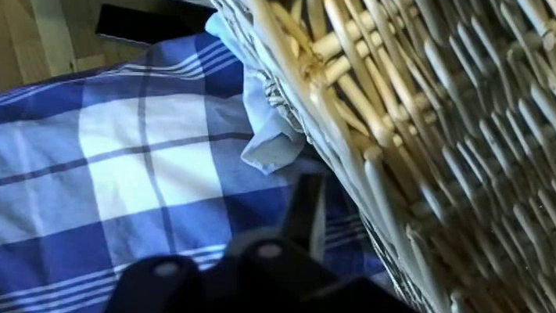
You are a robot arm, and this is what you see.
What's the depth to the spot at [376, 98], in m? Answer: 0.212 meters
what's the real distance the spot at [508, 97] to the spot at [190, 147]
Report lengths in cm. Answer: 57.1 centimeters
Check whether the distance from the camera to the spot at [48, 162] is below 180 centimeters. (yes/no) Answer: yes
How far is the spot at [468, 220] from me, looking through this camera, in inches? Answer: 9.4 inches
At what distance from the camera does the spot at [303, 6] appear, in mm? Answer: 197 millimeters
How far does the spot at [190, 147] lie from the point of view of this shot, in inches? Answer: 29.7 inches
